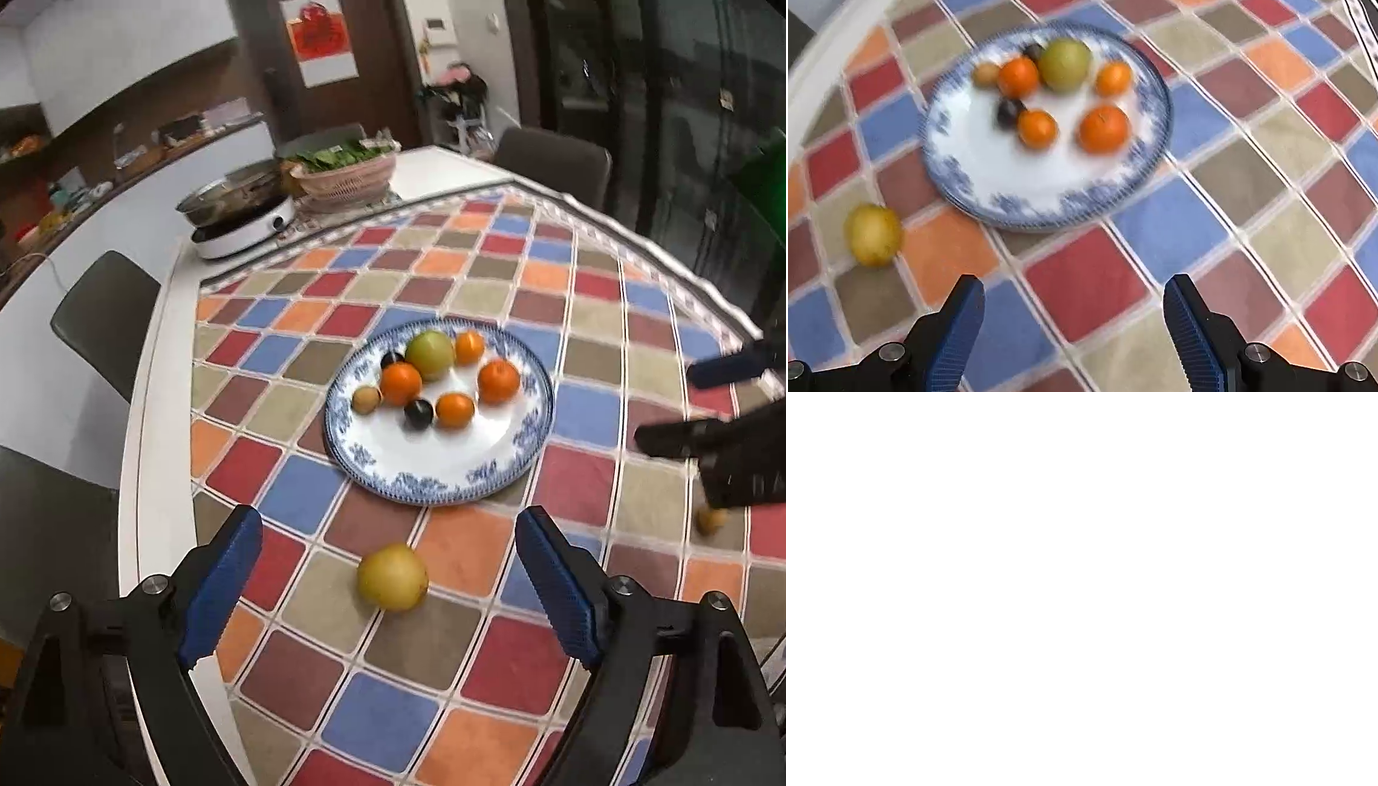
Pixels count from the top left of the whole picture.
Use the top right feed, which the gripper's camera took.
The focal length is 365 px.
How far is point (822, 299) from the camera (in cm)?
24.9
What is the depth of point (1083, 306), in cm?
24.2
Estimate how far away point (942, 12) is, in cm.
39.9
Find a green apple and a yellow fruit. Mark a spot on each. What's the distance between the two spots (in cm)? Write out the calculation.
Green apple: pixel (1064, 63), depth: about 28.9 cm
Yellow fruit: pixel (872, 235), depth: about 23.1 cm
Gap in the image plane: about 19.2 cm
Depth gap = 28.9 - 23.1 = 5.8 cm
Distance = sqrt(gap in the image plane^2 + depth gap^2) = sqrt(19.2^2 + 5.8^2) = 20.1 cm
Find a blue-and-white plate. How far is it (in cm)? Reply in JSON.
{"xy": [974, 166], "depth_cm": 28.9}
